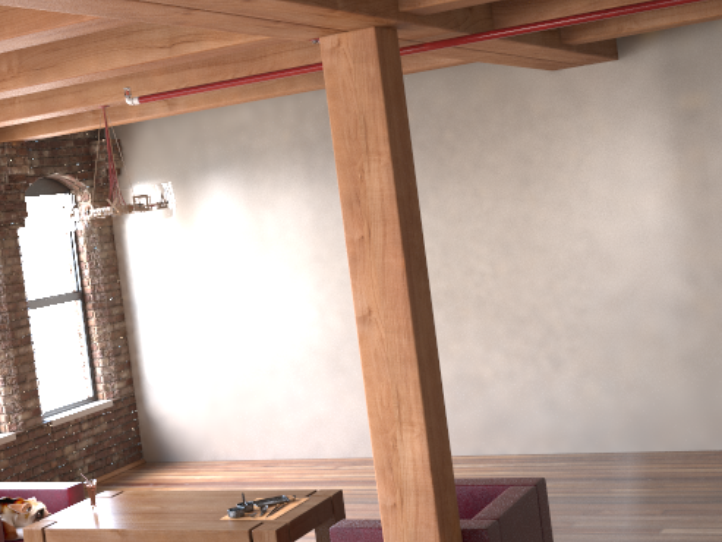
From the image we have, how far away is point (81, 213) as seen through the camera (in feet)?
27.4

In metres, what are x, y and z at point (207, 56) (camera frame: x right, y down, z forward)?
(-0.80, -1.12, 6.70)

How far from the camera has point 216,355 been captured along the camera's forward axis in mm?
12032

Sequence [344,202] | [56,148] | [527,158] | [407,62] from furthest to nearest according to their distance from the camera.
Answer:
[56,148], [527,158], [407,62], [344,202]

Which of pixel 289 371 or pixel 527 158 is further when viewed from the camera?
pixel 289 371

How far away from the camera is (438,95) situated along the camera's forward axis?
10.9 meters

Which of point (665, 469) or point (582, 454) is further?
point (582, 454)

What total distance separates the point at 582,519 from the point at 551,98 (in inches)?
138

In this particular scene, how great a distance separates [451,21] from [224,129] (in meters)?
5.29

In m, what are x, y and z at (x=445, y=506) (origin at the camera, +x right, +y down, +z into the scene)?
(0.40, 1.13, 6.35)

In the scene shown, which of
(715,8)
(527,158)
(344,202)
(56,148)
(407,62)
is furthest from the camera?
(56,148)

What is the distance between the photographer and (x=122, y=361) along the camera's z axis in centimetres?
1228

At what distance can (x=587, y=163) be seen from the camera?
10510 mm

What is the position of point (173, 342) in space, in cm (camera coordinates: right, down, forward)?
(-177, 67, 1220)

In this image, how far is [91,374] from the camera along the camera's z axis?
12.1m

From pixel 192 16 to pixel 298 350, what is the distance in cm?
689

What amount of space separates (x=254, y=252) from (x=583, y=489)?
12.4 feet

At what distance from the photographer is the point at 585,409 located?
35.2 feet

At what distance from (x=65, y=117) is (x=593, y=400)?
4.83 m

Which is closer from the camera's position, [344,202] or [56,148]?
[344,202]

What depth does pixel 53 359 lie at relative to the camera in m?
11.6

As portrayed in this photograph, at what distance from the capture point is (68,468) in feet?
37.3

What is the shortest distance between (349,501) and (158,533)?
9.10ft
